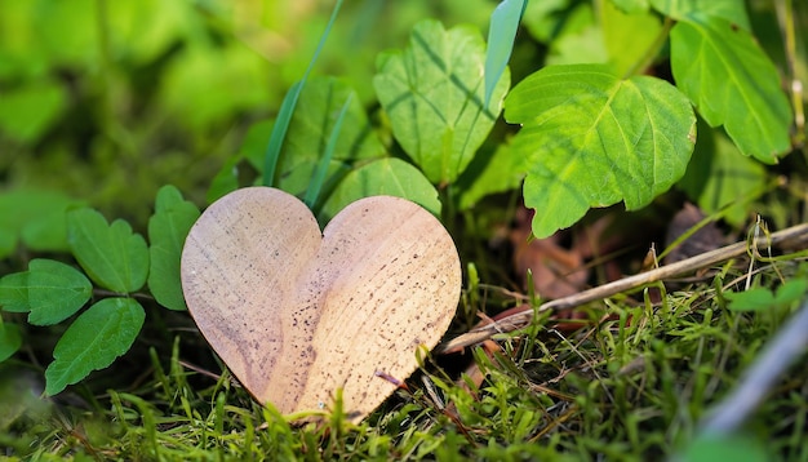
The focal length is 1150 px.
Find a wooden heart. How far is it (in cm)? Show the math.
Pixel: (320, 296)
Endpoints: (183, 283), (454, 306)
Apparent size = sqrt((454 - 183)^2 + (306 - 283)^2) = 272 px
Actual size: about 5.8 cm
Depth = focal length * actual size / apparent size = 1150 * 5.8 / 272 = 24.5 cm
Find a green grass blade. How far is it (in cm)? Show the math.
Pixel: (327, 156)
Endpoints: (309, 207), (350, 93)
Apparent size = sqrt((350 - 309)^2 + (207 - 93)^2) = 121 px
Actual size: about 2.8 cm
Depth = focal length * actual size / apparent size = 1150 * 2.8 / 121 = 26.6 cm
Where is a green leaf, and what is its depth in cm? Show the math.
Pixel: (596, 141)
Endpoints: (516, 151), (695, 125)
Apparent size = sqrt((695 - 516)^2 + (151 - 125)^2) = 181 px
Actual size: about 4.0 cm
Depth = focal length * actual size / apparent size = 1150 * 4.0 / 181 = 25.4 cm
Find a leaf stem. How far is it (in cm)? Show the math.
Pixel: (651, 49)
Endpoints: (624, 79), (673, 20)
Apparent size = sqrt((673 - 624)^2 + (79 - 20)^2) = 77 px
Actual size: about 1.9 cm
Depth = focal length * actual size / apparent size = 1150 * 1.9 / 77 = 28.4 cm
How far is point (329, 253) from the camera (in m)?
0.25
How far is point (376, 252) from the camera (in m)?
0.24
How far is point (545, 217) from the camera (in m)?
0.25
